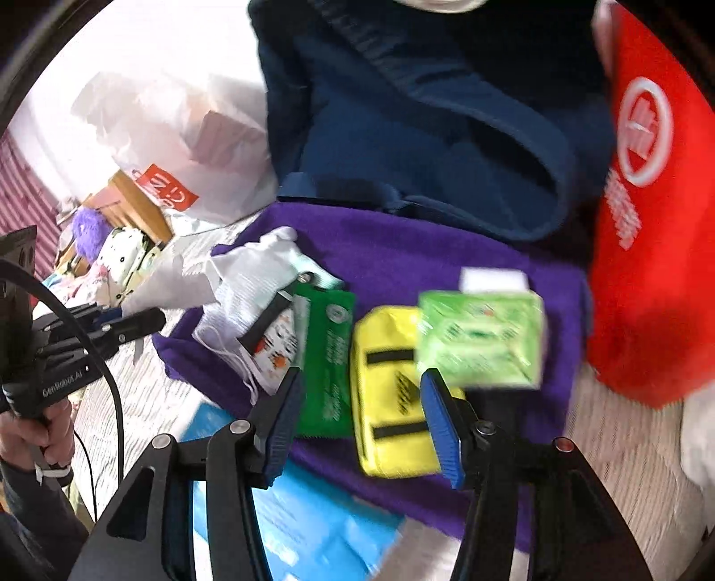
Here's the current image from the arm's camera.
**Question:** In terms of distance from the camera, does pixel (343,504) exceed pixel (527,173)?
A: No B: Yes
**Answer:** A: No

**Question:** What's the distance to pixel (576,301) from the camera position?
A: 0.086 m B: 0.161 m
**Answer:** B: 0.161 m

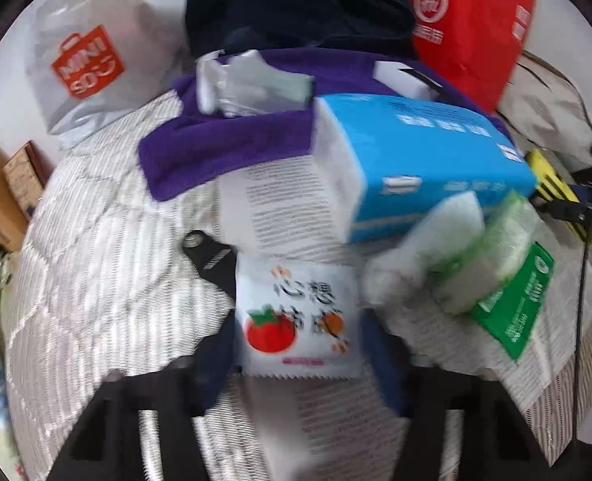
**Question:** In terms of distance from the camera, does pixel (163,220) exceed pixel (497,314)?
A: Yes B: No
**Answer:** A: Yes

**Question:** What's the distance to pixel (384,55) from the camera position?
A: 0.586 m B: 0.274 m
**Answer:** B: 0.274 m

